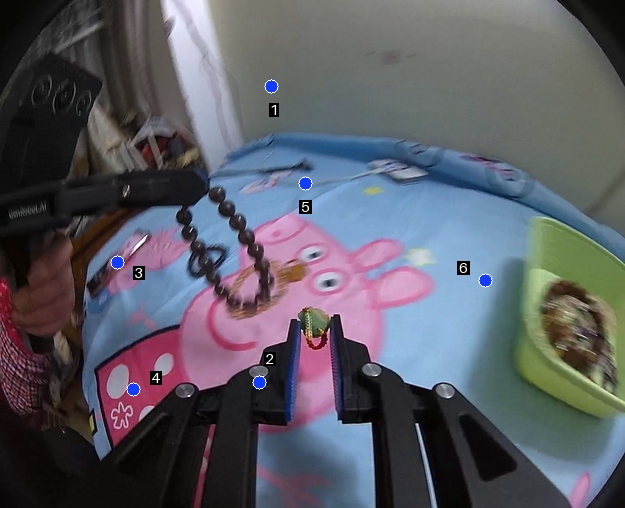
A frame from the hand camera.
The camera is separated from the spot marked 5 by 37.9 cm.
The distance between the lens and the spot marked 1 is 48.2 cm.
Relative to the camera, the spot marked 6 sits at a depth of 18.0 cm.
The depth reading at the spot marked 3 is 32.8 cm.
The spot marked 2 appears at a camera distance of 7.2 cm.
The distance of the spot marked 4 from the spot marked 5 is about 37.0 cm.
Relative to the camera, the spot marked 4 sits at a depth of 15.6 cm.
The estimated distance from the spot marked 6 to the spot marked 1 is 62.1 cm.
